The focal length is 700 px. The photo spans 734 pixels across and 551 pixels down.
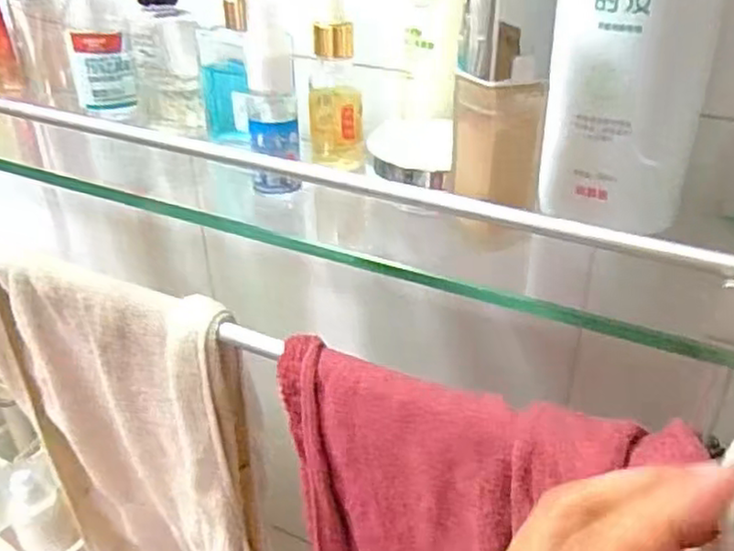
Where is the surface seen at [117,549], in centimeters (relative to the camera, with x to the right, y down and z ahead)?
(-23.7, 26.3, 66.8)

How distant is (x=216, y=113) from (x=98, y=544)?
0.455 m

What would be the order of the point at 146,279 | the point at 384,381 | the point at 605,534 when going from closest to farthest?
the point at 605,534 < the point at 384,381 < the point at 146,279

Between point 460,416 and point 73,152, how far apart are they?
0.330m

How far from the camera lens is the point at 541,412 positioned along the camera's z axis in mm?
306

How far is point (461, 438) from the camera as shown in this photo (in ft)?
1.077

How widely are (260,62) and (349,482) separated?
0.732ft

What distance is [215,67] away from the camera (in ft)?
1.340

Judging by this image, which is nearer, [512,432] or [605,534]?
[605,534]

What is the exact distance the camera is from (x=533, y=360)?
431mm

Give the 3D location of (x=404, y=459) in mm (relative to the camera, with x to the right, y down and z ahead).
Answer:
(19, 96, 354)

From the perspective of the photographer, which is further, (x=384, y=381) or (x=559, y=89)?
(x=384, y=381)

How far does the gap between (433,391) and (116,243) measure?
0.391 metres

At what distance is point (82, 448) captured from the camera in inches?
22.24

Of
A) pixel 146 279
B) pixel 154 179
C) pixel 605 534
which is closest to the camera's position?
pixel 605 534

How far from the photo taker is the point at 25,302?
484 millimetres

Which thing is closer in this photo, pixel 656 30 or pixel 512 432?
pixel 656 30

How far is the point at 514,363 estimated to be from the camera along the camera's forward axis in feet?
1.433

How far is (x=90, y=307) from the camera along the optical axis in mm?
446

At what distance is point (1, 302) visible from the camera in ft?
1.657

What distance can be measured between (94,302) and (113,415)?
11.3cm

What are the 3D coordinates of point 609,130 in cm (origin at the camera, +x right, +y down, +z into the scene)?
(10.2, -6.1, 29.2)

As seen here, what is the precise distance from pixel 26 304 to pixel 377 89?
0.282m
